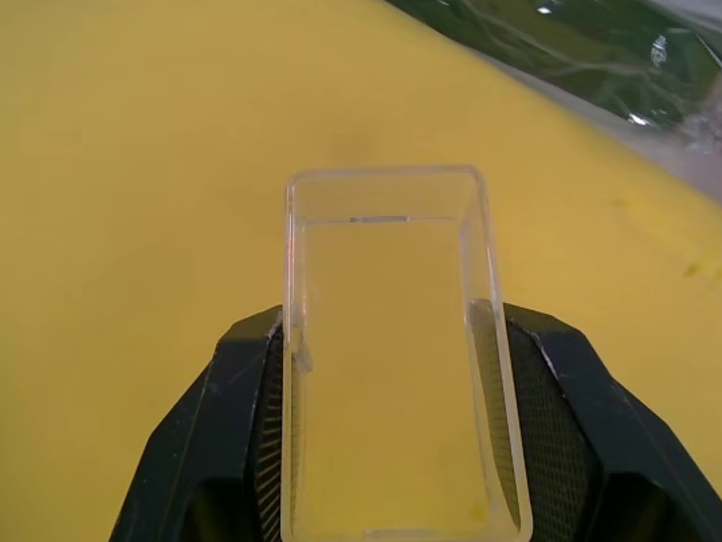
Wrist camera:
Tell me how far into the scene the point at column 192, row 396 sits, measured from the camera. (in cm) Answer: 6.8cm
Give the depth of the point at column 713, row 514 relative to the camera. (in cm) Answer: 5.7cm
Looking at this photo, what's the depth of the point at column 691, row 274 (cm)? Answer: 21.2cm
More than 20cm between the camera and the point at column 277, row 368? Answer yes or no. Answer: no
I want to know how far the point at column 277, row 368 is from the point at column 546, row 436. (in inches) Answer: 1.5in
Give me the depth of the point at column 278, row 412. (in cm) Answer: 7.4cm
